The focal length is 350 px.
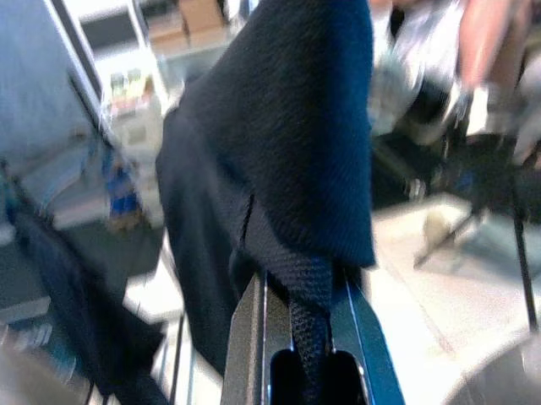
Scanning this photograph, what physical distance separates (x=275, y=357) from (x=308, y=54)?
0.057 metres

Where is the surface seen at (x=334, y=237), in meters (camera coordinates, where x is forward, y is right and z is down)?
(0.068, 0.012, 0.007)

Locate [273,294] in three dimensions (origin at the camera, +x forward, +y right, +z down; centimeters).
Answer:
(7.2, 0.0, 1.9)

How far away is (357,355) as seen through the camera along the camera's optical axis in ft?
0.198

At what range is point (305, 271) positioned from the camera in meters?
0.067

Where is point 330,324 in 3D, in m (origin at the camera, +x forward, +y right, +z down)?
(0.066, 0.011, 0.023)

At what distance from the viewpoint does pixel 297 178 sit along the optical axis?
6.7 centimetres

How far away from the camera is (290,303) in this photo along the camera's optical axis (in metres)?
0.069

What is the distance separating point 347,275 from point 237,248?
25 mm

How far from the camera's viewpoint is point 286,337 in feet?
0.212

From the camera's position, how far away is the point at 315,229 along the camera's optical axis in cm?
6.7

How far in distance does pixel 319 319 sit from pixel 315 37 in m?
0.054

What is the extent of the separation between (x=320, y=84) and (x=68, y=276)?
535 millimetres

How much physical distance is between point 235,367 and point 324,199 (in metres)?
0.035

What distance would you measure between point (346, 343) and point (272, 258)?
0.021 meters

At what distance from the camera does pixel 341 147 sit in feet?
0.216

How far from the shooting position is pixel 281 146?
0.068 m

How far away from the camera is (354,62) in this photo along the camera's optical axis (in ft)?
0.218
